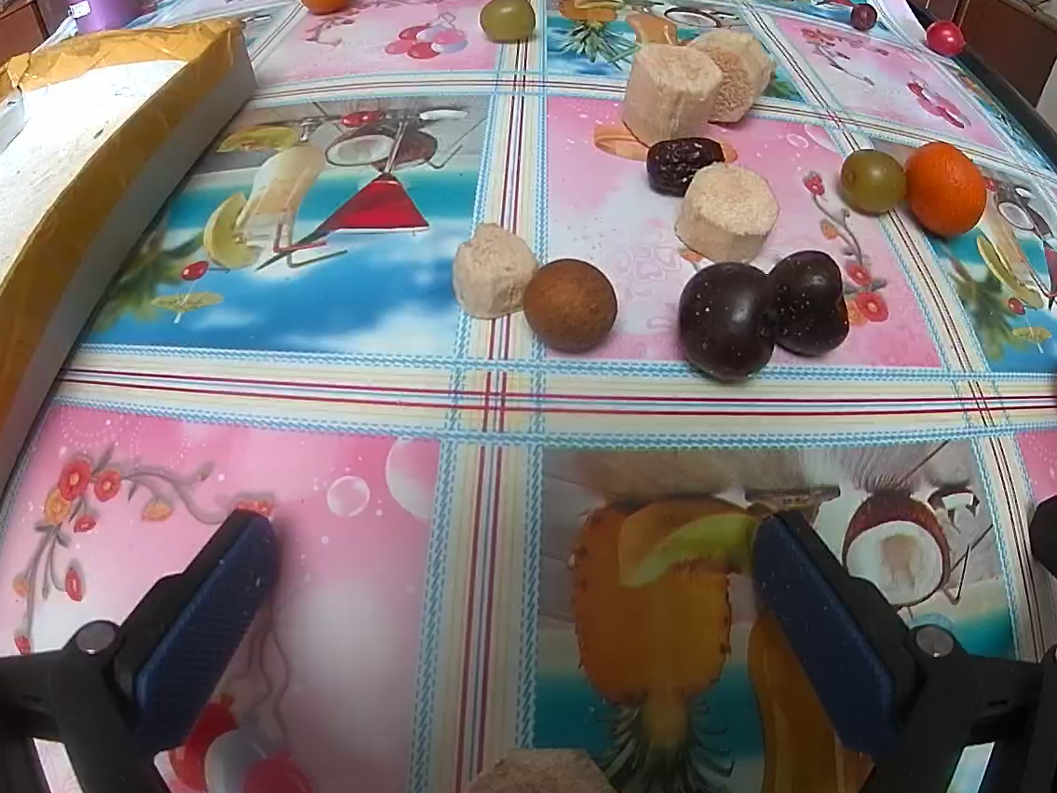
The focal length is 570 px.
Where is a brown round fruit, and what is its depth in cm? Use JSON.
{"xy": [566, 299], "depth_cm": 13.2}
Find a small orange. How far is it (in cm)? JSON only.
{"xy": [943, 189], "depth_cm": 15.4}
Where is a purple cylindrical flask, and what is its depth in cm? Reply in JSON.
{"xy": [105, 0], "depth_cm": 31.6}
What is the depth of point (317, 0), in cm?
27.6
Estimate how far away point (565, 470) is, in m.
0.122
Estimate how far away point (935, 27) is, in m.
0.290
